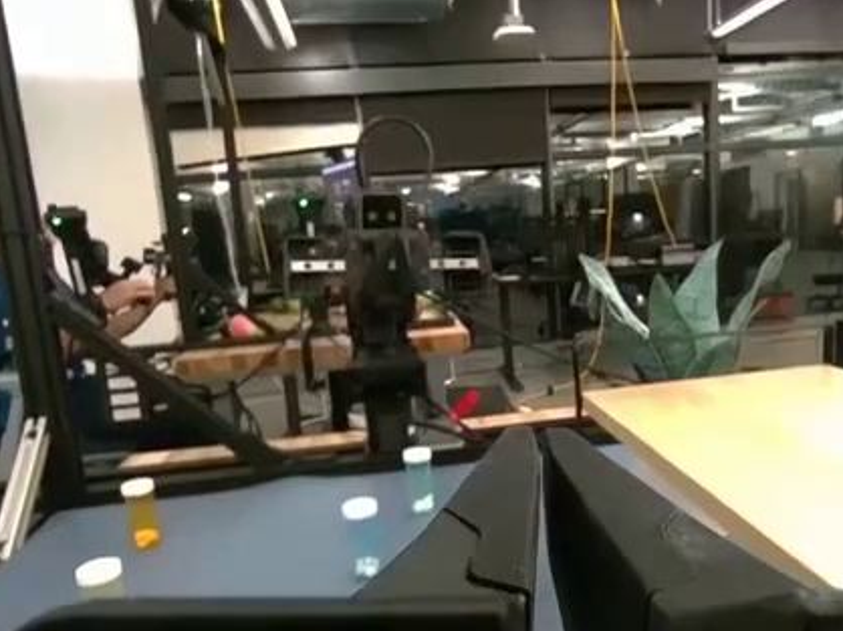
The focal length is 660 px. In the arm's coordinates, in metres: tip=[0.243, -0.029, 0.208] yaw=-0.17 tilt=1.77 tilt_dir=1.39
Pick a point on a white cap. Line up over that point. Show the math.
White cap: pixel (359, 509)
Spot straight below the gripper: below the picture
Gap right in the picture ≈ -0.118 m
Gap up in the picture ≈ 0.384 m
Picture right, in the arm's axes = (cos(yaw), sin(yaw)) = (cos(-0.17), sin(-0.17)) = (0.986, -0.169)
Picture up, in the arm's axes = (-sin(yaw), cos(yaw)) = (0.169, 0.986)
Move = gap right × picture right + gap up × picture up = -0.118 × (0.986, -0.169) + 0.384 × (0.169, 0.986) = (-0.051, 0.399) m
Target = tip + move = (0.243, -0.029) + (-0.051, 0.399) = (0.192, 0.370) m
Distance to move = √((-0.051)² + 0.399²) = 0.402 m
Lined up before the move (within 0.02 m)? 0.402 ≥ 0.02, so no
